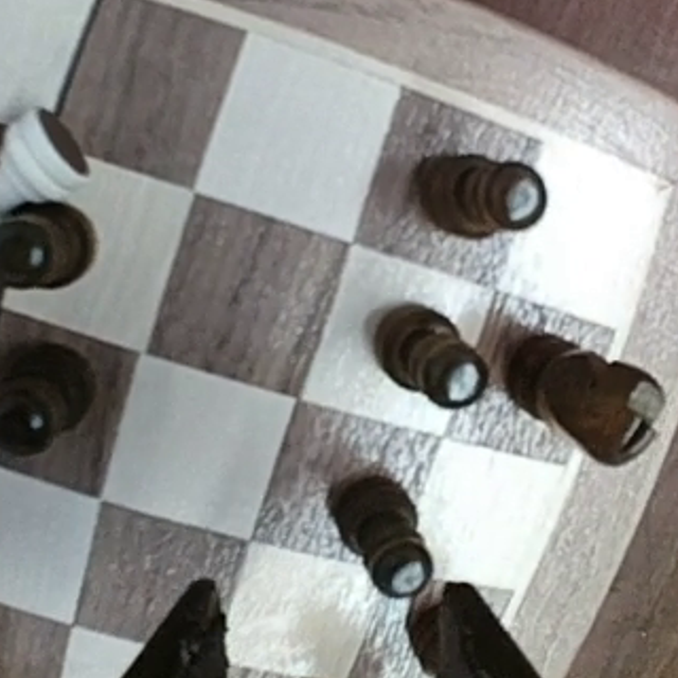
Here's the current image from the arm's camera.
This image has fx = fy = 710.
Gripper fingertips — closer to the dark pawn at column 376, row 511 or the board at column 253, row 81?
dark pawn

In this image, is the white pawn at column 41, row 166 less than 10 centimeters from the tips of the fingers?
Yes

